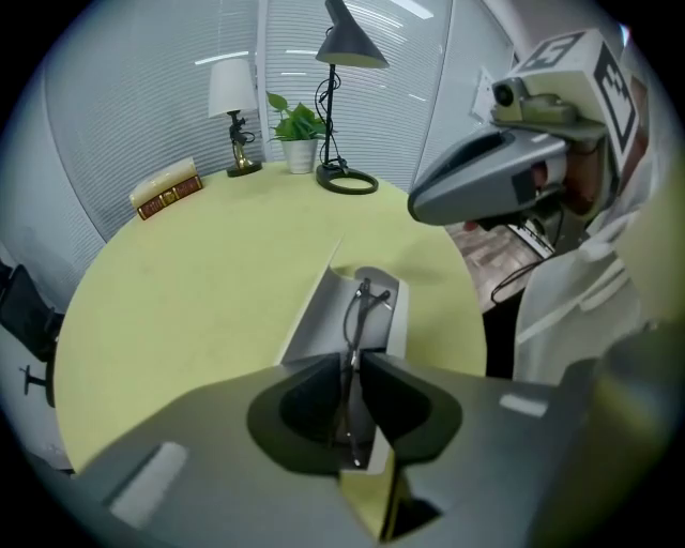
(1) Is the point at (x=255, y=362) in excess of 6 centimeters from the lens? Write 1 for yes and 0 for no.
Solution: 1
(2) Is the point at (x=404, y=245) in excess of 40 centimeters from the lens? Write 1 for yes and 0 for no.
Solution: 0
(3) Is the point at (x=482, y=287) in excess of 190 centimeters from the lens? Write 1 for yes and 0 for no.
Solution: 0
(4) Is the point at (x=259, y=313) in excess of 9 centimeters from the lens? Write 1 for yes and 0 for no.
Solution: 1
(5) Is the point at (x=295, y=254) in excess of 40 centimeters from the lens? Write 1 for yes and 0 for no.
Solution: 0
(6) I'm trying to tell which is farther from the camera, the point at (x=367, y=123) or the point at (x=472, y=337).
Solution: Measured from the camera, the farther of the point at (x=367, y=123) and the point at (x=472, y=337) is the point at (x=367, y=123).
